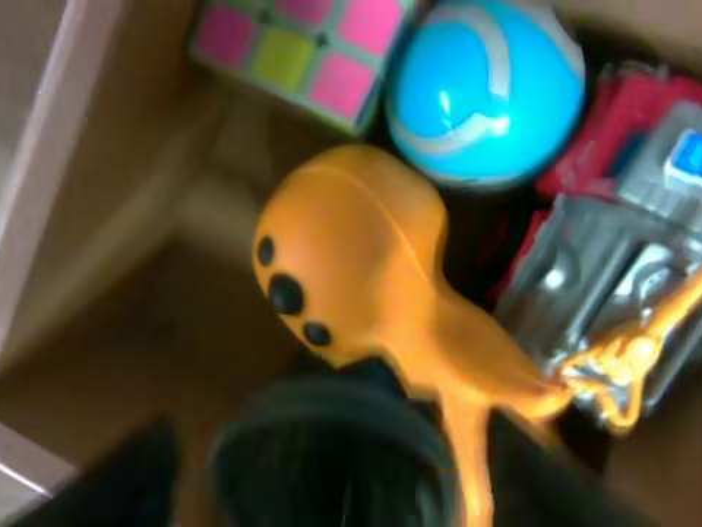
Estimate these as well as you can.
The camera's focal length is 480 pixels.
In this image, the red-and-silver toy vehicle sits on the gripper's right.
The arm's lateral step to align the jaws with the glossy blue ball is 0.045 m right.
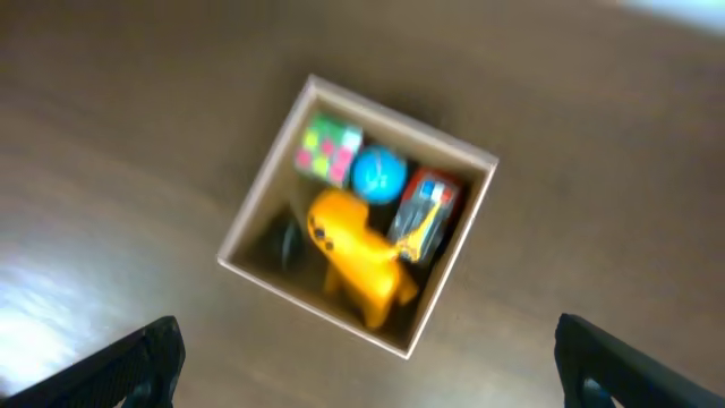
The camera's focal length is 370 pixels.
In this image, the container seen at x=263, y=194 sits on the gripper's left.
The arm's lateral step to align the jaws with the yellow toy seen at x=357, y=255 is 0.003 m left.
